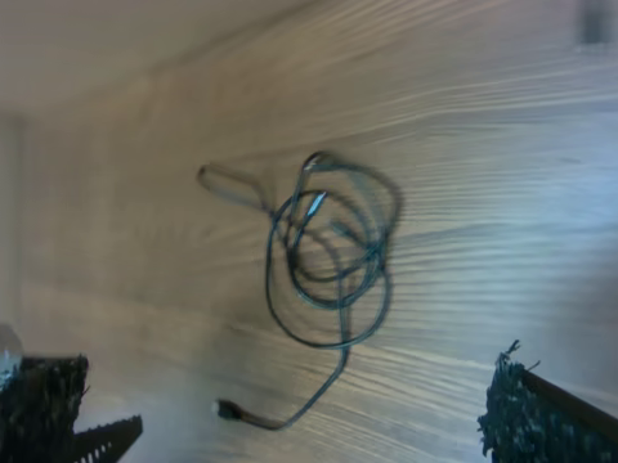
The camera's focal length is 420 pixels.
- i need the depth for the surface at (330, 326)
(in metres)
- About 0.451 m from the camera.
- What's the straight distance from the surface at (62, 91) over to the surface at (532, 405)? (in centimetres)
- Around 91.1 cm, point to point.
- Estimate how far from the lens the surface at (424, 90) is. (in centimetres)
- It's 39.7 cm away.
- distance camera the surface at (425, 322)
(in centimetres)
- Maybe 39.2 cm.
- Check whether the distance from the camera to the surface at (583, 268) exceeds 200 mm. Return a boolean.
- True
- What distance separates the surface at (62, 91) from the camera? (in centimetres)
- I'd estimate 77.1 cm.
